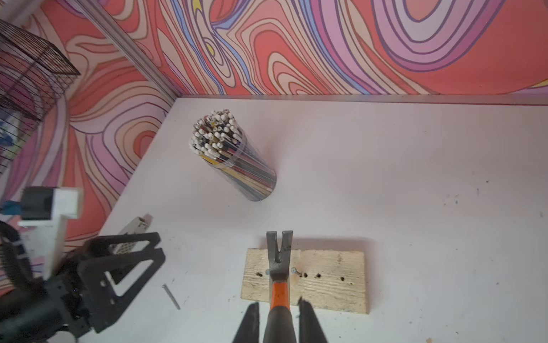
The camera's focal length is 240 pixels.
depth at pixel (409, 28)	41.5 centimetres
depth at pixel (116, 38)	67.7 centimetres
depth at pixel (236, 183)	46.8 centimetres
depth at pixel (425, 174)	40.9 centimetres
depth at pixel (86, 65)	64.3 centimetres
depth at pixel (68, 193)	27.4 centimetres
